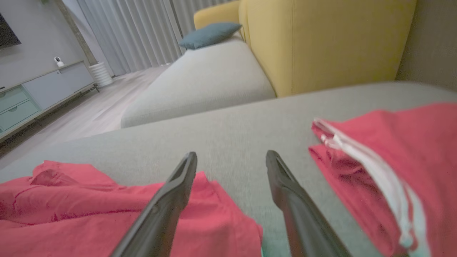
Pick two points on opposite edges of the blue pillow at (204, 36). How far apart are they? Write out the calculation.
True size ≈ 56.9 cm
Edge pixels: (181, 46), (239, 24)
Apparent size = √((239 - 181)² + (46 - 24)²) = 62 px
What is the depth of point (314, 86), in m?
0.470
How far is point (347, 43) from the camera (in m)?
0.400
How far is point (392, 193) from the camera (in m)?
0.128
